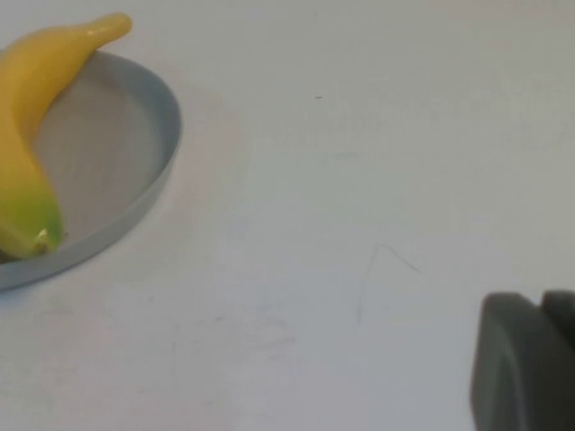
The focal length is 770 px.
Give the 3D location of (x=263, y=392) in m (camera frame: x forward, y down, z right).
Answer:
(0.286, 0.065, -0.009)

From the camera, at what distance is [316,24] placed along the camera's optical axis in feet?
1.66

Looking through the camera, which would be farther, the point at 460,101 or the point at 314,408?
the point at 460,101

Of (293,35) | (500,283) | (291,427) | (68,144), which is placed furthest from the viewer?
(293,35)

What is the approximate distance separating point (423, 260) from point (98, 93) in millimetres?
207

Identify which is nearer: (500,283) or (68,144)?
(500,283)

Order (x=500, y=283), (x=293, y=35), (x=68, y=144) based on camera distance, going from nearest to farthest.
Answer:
(x=500, y=283) → (x=68, y=144) → (x=293, y=35)

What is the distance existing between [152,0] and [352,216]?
272mm

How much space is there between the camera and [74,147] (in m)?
0.40

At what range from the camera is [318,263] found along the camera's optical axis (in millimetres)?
336

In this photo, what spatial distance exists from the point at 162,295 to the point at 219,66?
0.19m

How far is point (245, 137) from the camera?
1.349 feet

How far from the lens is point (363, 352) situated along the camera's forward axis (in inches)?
11.76

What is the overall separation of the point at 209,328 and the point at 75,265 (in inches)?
2.94

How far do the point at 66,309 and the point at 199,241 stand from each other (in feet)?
0.22

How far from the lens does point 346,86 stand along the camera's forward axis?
445 mm

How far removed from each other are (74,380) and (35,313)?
0.141 feet

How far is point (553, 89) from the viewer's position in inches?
16.94

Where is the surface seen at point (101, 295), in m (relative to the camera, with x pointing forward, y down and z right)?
(0.327, 0.034, -0.080)

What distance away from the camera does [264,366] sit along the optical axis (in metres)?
0.29

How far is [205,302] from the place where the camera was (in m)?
0.32

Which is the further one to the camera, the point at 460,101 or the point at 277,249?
the point at 460,101

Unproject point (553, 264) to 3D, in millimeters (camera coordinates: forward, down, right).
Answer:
(330, 20, 110)
